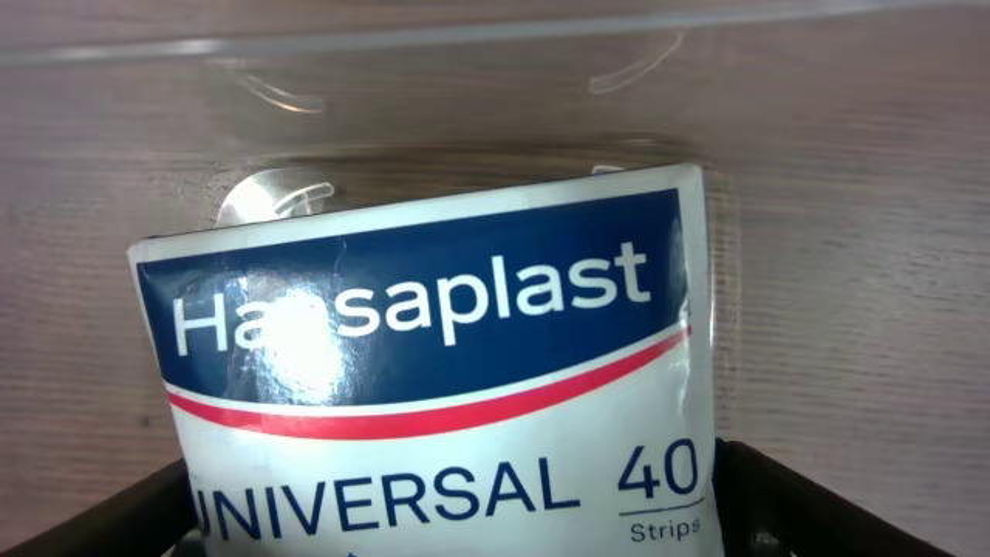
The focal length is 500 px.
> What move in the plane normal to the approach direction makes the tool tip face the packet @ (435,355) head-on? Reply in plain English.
Shift it 0.007 m to the left and 0.035 m up.
